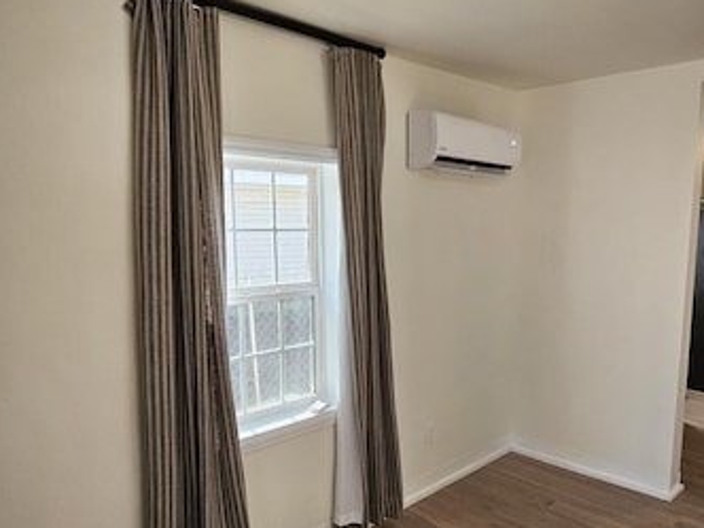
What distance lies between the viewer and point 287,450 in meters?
2.49

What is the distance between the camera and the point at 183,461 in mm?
2028

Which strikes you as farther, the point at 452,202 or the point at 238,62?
the point at 452,202

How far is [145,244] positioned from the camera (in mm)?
1939

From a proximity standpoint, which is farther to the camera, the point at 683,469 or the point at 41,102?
the point at 683,469

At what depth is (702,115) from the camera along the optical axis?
9.52 feet

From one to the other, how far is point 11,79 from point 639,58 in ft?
9.24

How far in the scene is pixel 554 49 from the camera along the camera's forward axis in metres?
2.72

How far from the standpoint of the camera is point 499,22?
236 centimetres

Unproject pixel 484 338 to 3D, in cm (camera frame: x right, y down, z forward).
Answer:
(88, 50, 351)

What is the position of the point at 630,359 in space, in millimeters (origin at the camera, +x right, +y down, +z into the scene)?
(1684, 580, 3145)

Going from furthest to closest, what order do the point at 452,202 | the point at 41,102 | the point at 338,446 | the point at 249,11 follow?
the point at 452,202
the point at 338,446
the point at 249,11
the point at 41,102

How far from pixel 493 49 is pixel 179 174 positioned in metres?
1.68

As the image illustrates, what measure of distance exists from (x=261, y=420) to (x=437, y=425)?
1.20 metres

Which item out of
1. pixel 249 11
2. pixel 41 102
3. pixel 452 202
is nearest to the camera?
pixel 41 102

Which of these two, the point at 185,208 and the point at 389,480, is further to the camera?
the point at 389,480

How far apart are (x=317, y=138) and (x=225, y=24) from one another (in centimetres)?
58

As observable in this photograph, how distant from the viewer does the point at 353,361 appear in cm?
258

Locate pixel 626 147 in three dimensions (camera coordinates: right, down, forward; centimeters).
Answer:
(162, -68, 315)

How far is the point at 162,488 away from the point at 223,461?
241 mm

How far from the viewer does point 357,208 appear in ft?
8.44

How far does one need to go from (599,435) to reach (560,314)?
2.61ft

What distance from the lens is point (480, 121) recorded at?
10.6ft
